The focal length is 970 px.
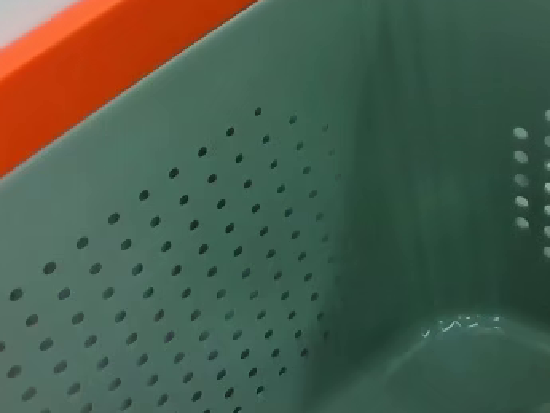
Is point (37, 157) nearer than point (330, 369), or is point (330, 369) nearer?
point (37, 157)

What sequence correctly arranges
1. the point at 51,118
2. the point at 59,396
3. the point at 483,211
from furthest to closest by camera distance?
the point at 483,211
the point at 59,396
the point at 51,118

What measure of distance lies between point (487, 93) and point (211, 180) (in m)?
0.085

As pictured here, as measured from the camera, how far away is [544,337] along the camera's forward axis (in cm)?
33.7

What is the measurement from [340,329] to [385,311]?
19 millimetres

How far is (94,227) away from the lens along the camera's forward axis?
0.241 meters

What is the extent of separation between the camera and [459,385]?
1.114 ft

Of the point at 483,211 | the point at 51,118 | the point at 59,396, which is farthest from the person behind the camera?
the point at 483,211

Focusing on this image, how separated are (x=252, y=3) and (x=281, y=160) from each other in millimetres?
50

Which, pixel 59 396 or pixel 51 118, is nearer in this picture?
pixel 51 118

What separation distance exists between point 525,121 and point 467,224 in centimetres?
4.9

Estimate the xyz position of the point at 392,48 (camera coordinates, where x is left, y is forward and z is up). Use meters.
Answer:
(-0.034, 0.277, 0.046)

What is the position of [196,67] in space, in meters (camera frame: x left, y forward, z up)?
(0.020, 0.241, 0.035)

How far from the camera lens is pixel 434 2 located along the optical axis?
0.872 feet

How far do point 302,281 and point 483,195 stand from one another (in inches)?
2.53

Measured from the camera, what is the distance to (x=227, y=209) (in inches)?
10.67

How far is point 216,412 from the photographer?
1.008 feet

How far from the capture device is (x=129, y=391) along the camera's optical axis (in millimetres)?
276

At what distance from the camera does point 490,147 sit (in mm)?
294

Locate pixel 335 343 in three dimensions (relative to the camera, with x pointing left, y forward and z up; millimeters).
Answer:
(-21, 336, -47)

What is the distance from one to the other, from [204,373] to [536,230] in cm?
11.4

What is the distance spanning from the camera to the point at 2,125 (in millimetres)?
212
